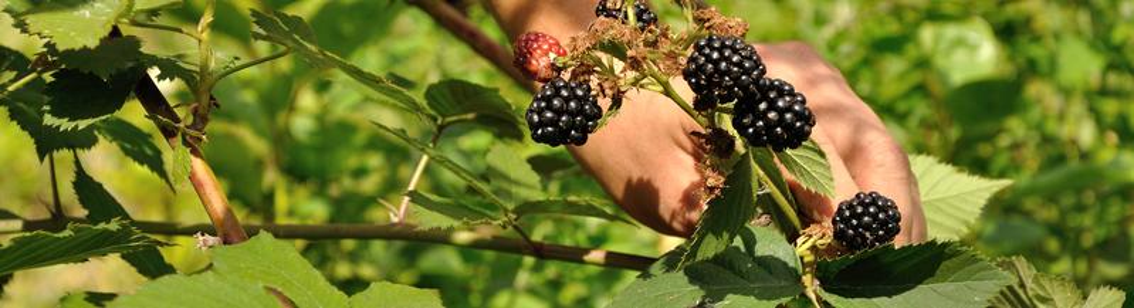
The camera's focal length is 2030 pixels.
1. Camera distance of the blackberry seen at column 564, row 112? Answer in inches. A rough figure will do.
approximately 22 inches
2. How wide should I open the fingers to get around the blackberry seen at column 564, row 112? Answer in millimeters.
approximately 19 millimeters
